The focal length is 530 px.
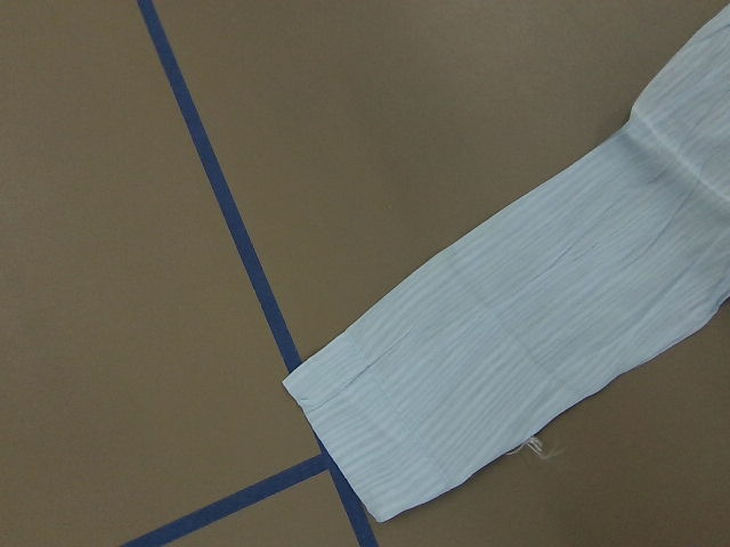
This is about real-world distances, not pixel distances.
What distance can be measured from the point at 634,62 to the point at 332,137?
0.22 metres

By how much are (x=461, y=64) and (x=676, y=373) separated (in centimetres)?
24.5

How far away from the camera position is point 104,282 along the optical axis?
0.33 metres

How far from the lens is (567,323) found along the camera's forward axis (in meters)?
0.33

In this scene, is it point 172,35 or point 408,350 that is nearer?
point 408,350

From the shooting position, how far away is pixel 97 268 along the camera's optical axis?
1.081 ft

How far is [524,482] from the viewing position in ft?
1.04

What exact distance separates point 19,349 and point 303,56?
259 mm

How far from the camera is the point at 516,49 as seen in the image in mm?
367

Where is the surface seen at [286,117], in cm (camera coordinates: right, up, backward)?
(-5.2, 10.5, -35.2)

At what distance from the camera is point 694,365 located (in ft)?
1.09

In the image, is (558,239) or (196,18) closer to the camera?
(558,239)

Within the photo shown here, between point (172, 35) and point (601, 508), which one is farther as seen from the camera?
point (172, 35)

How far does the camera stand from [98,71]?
0.35 m

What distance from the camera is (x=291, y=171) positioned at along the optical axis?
346 millimetres

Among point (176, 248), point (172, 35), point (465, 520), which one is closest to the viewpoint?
point (465, 520)

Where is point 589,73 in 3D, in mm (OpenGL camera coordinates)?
(154, 141, -366)

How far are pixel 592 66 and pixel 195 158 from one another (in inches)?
10.91

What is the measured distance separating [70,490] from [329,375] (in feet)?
0.54

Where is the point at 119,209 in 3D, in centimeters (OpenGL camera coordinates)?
(-15.6, 4.3, -33.7)

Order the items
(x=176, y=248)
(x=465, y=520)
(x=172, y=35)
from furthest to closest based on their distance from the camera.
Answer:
1. (x=172, y=35)
2. (x=176, y=248)
3. (x=465, y=520)

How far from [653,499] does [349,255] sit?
23.5cm

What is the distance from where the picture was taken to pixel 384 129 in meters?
0.35
